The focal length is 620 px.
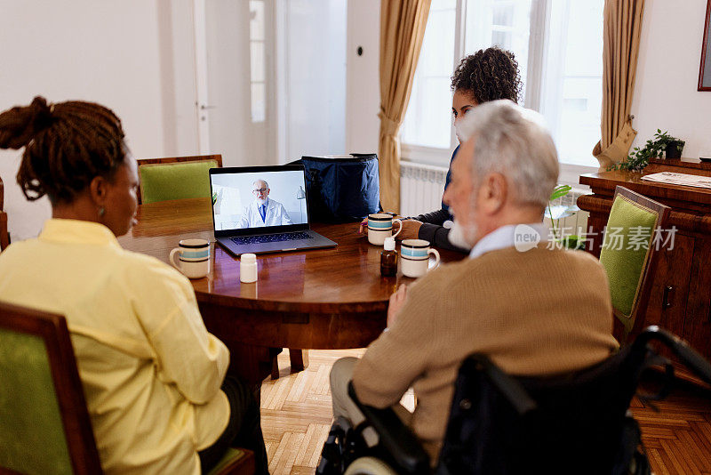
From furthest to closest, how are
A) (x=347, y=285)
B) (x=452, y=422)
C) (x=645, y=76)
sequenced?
(x=645, y=76) → (x=347, y=285) → (x=452, y=422)

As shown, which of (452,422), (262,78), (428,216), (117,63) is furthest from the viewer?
(262,78)

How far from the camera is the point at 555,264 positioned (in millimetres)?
1081

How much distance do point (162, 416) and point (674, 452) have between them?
1.98 meters

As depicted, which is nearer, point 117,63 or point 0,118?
point 0,118

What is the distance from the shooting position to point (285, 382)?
2801 millimetres

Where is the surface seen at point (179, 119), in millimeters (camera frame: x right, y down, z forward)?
(-1397, -933, 4879)

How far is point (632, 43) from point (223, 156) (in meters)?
3.27

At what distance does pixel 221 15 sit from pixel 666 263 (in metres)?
3.86

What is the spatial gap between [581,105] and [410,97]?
1.39m

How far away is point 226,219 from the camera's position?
205 cm

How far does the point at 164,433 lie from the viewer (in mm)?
1201

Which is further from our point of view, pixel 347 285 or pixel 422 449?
pixel 347 285

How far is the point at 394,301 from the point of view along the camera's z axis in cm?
147

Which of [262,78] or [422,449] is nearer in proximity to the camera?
[422,449]

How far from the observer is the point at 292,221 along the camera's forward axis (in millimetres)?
2158

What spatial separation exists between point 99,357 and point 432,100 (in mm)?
3842

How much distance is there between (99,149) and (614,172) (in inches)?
98.9

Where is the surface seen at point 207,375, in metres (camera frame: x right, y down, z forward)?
(-0.30, 0.28, 1.24)

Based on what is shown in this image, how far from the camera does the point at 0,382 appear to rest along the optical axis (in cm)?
109

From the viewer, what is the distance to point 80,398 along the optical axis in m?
1.04

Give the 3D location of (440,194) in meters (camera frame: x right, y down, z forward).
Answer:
(0.61, -0.31, 4.43)

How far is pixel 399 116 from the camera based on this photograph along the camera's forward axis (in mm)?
4609
